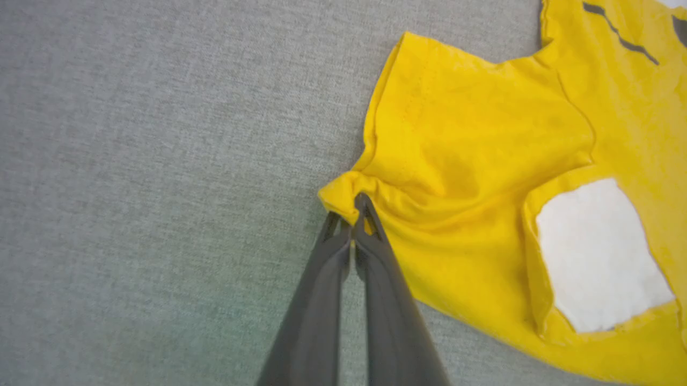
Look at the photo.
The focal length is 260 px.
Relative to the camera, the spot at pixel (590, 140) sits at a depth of 118mm.
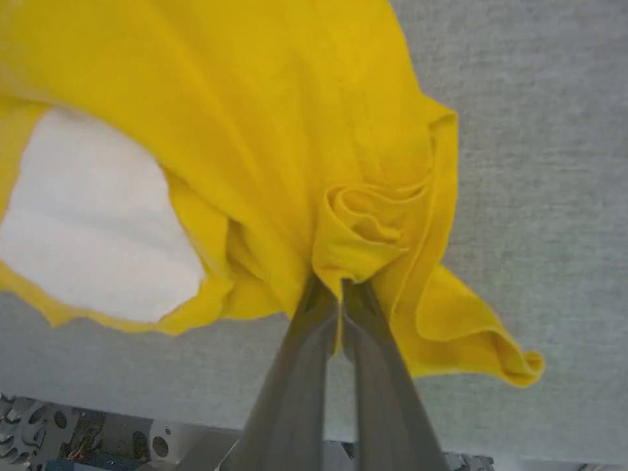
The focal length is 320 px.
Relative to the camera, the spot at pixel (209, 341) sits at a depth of 123mm.
